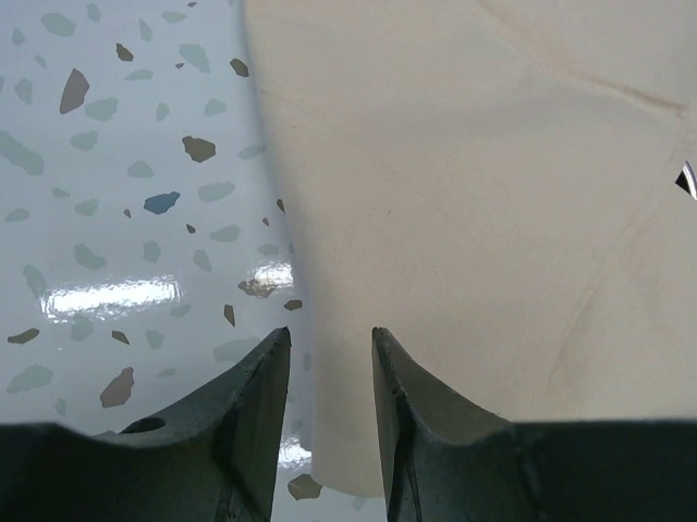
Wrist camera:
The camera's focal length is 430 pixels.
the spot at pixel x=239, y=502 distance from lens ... 7.5cm
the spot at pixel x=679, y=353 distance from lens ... 24.0cm
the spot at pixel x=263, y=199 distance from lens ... 25.2cm
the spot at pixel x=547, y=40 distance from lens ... 31.3cm
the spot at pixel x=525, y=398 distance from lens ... 21.7cm
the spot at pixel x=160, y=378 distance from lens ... 22.6cm
